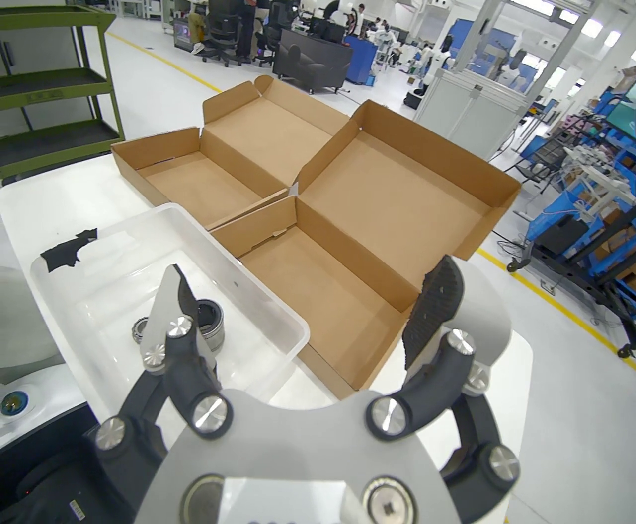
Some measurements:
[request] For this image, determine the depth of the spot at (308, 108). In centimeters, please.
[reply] Approximately 62.1 centimeters.
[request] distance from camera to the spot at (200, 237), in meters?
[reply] The depth is 0.358 meters.
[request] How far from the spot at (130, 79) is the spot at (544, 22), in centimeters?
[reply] That's roughly 371.2 centimeters.
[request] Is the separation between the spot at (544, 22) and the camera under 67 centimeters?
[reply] no
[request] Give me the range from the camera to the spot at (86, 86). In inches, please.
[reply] Maybe 41.5 inches.
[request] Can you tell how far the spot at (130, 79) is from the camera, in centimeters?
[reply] Roughly 214.3 centimeters from the viewpoint.
